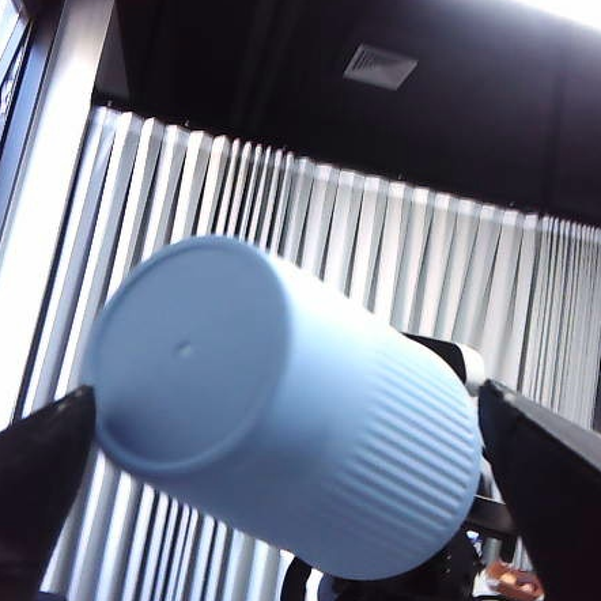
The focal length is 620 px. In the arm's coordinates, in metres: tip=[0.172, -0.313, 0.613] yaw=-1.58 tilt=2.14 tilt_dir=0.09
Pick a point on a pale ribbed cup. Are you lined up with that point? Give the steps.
Pale ribbed cup: pixel (291, 412)
Where the gripper would land if it went straight down: (273, 503)
Gap right in the image ~ 0.001 m
Gap up in the image ~ -0.015 m, after correcting for the viewing angle (in raw pixels, the point is above the landing spot)
Image right, in the arm's axes = (cos(yaw), sin(yaw)) = (cos(-1.58), sin(-1.58)) = (-0.009, -1.000)
Image up, in the arm's axes = (-sin(yaw), cos(yaw)) = (1.000, -0.009)
Move = gap right * image right + gap up * image up = 0.001 * (-0.009, -1.000) + (-0.015) * (1.000, -0.009) = (-0.015, -0.001) m
New position = tip + move = (0.172, -0.313) + (-0.015, -0.001) = (0.157, -0.314) m
Length of the move = sqrt((-0.015)**2 + (-0.001)**2) = 0.015 m
Lined up (within 0.02 m)? 0.015 < 0.02, so yes
